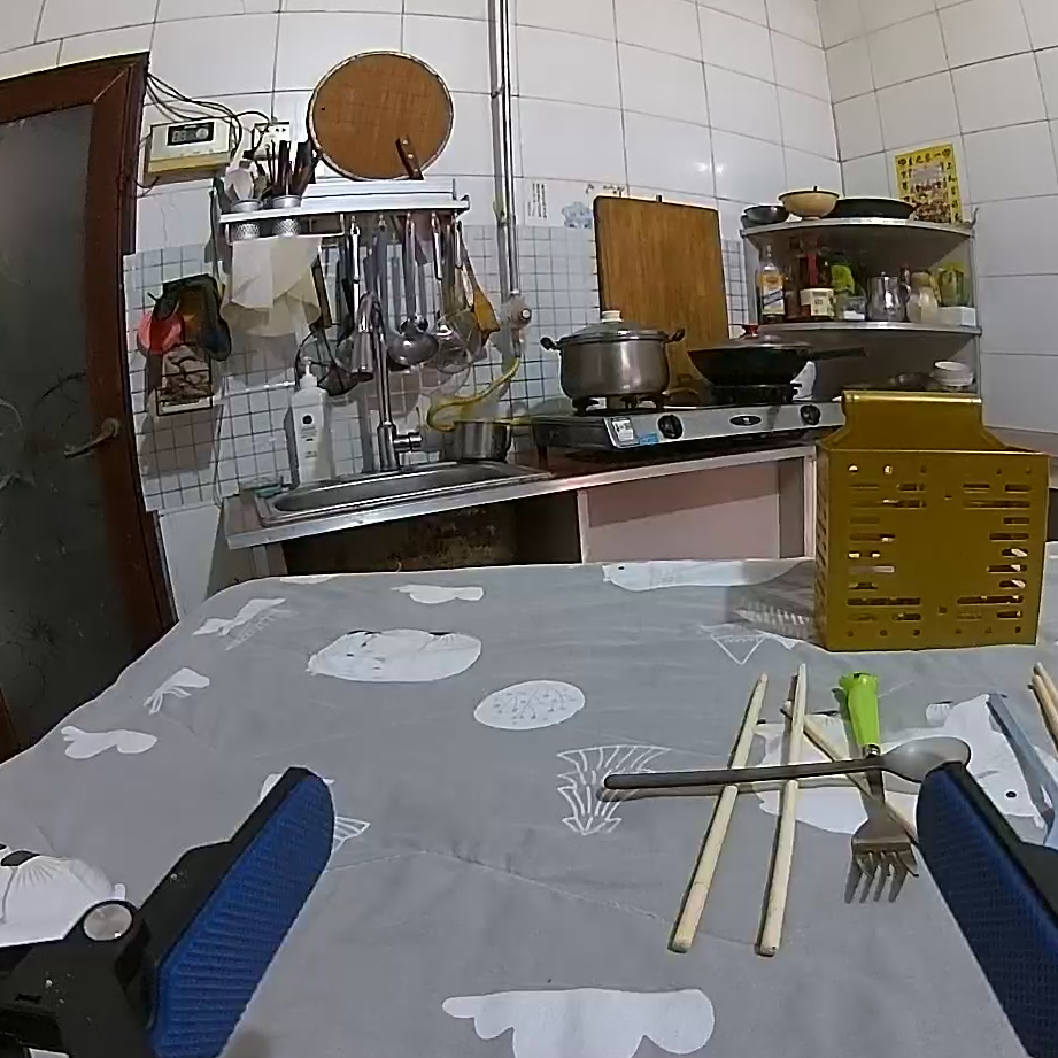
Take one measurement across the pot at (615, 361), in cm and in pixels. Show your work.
True size ≈ 24.9 cm
Edge pixels: (559, 373), (670, 354)
Apparent size = √((670 − 559)² + (373 − 354)²) = 113 px
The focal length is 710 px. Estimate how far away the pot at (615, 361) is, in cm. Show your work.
Distance = focal length × true size ÷ apparent size = 710 × 24.9 ÷ 113 = 156.5 cm
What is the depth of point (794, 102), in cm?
207.1
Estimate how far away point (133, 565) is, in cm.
136.5
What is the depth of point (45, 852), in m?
0.230
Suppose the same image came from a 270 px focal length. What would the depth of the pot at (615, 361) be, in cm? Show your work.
Distance = focal length × true size ÷ apparent size = 270 × 24.9 ÷ 113 = 59.5 cm
